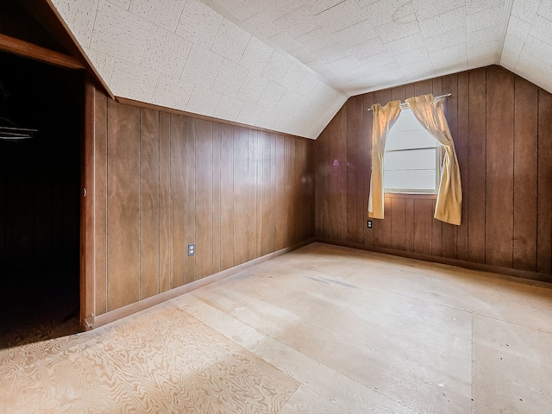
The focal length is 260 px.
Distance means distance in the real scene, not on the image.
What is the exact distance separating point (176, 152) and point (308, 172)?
2.30 metres

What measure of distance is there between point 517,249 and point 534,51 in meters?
1.90

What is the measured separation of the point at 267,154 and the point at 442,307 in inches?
95.7

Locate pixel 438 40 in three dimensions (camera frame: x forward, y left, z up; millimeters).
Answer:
(2266, -1420, 1457)

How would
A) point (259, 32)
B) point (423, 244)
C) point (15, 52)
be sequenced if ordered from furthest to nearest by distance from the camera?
point (423, 244) > point (259, 32) > point (15, 52)

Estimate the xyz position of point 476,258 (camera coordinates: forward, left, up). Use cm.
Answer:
(299, -231, -59)

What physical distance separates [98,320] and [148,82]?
178 cm

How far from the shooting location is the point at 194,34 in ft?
5.92

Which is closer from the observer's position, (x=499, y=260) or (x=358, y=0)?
(x=358, y=0)

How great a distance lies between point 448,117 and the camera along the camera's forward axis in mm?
3064

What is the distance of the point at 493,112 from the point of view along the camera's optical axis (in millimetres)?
2811

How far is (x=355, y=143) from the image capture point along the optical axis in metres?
3.79

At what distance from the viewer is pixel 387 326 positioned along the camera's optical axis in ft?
6.07

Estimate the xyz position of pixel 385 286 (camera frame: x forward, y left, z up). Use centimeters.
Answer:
(254, -107, -78)

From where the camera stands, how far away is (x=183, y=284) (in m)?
2.43

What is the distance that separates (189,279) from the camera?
2.48 m

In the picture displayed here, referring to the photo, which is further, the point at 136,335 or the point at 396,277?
the point at 396,277

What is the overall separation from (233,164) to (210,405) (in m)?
2.17

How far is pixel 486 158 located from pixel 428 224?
0.95 meters

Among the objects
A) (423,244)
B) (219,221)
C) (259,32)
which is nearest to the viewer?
(259,32)

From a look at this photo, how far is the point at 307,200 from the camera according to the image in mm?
4129

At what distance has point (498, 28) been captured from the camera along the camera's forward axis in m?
2.05
